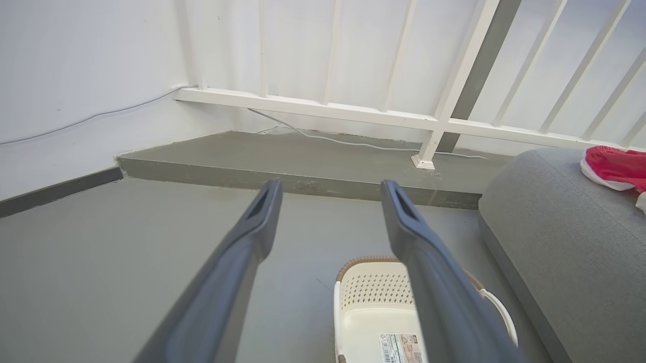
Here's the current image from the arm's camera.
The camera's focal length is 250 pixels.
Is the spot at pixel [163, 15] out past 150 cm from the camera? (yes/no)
no
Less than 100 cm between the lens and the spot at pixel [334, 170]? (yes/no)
yes
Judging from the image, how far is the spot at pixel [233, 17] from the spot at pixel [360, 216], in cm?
74 cm
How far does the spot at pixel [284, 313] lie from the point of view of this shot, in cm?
52 cm
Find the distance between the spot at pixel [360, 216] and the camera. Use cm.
78 cm
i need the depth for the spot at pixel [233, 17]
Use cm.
76 cm
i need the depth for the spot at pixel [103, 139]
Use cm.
68 cm
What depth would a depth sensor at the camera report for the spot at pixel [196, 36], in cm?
68 cm
